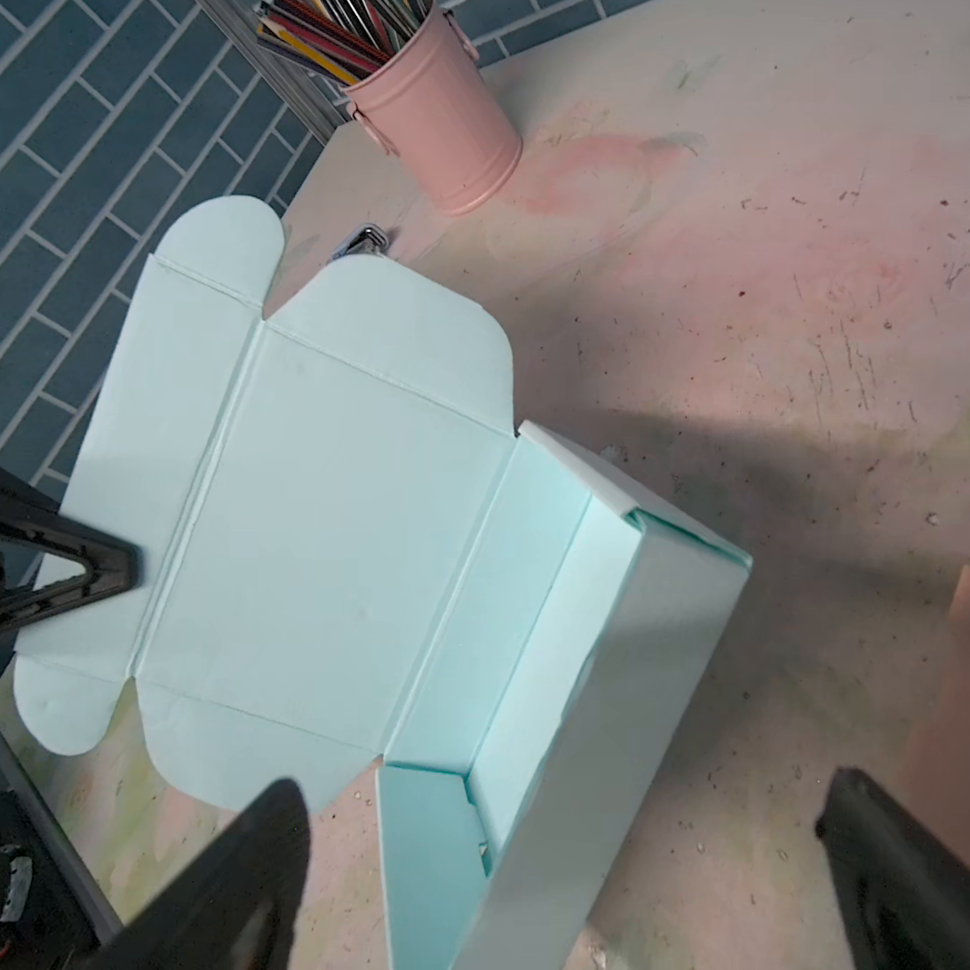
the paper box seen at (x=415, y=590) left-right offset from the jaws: Left 5.5 centimeters
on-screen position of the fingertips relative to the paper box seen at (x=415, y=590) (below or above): Below
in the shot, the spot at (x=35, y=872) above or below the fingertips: Below
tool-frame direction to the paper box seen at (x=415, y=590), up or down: Down
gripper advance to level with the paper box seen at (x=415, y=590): 13.3 centimeters
